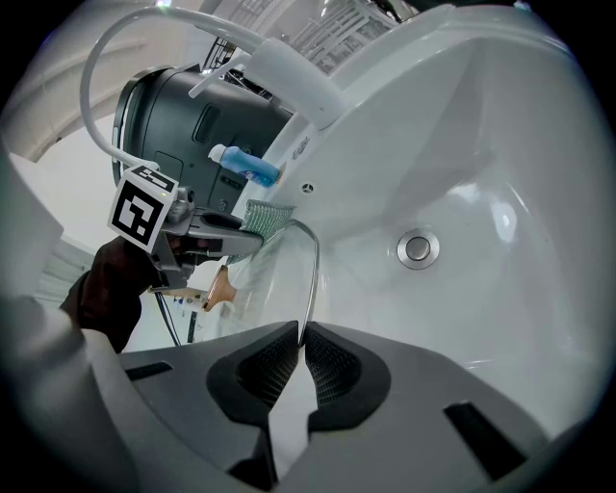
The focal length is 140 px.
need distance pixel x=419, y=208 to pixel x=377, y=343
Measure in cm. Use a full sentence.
Between pixel x=419, y=208 and pixel x=377, y=343, the distance is 19.7 centimeters.

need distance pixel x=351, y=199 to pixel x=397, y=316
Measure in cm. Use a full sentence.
Between pixel x=351, y=199 and pixel x=397, y=316, the distance is 17.9 centimeters.

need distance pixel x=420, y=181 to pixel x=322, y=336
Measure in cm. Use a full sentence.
Between pixel x=420, y=181 and pixel x=322, y=336, the distance is 21.7 centimeters.

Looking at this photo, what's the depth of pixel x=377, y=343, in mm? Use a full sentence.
The depth of pixel x=377, y=343 is 68 millimeters.

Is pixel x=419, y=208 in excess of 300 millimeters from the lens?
No.

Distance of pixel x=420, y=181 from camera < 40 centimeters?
Yes.

